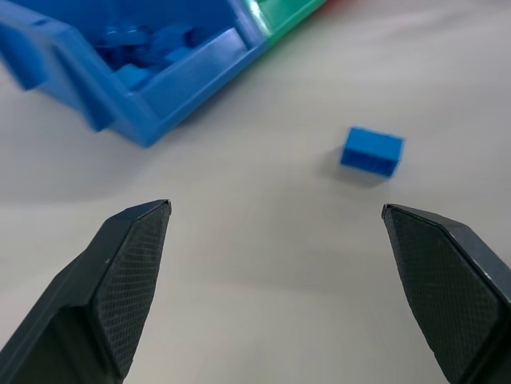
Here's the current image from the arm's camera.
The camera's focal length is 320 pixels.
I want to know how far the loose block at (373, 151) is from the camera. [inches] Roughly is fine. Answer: 7
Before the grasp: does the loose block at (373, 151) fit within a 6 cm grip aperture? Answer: Yes
